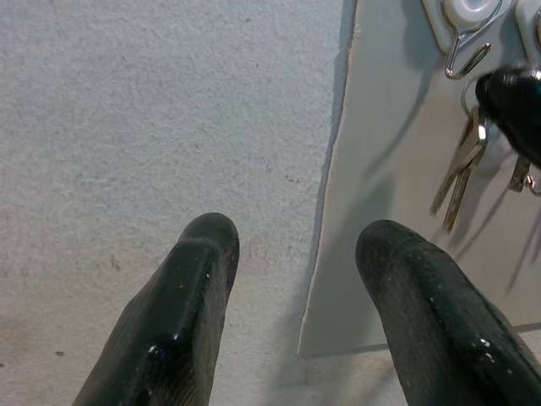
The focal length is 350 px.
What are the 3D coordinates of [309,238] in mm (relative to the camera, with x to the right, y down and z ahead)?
(17, 17, 171)

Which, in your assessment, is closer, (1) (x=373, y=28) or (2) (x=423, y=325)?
(2) (x=423, y=325)

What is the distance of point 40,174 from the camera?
0.421 feet

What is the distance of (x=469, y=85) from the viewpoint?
6.32 inches

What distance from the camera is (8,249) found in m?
0.14

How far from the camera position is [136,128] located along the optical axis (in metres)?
0.13

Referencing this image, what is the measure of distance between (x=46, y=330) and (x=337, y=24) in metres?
0.18

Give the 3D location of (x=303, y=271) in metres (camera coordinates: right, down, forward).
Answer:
(0.015, 0.035, 0.178)

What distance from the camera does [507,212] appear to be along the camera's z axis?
0.651 ft

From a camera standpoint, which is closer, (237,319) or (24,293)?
(24,293)

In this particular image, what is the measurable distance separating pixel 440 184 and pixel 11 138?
0.619ft

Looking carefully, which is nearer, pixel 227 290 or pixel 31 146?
pixel 227 290

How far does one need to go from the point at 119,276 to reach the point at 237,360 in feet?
0.27

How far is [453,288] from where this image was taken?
0.07 meters

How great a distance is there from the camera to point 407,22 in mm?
144

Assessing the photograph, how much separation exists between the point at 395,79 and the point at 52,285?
0.17 m

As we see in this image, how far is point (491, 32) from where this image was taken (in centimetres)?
15.5

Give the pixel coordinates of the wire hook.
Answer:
[454,74]
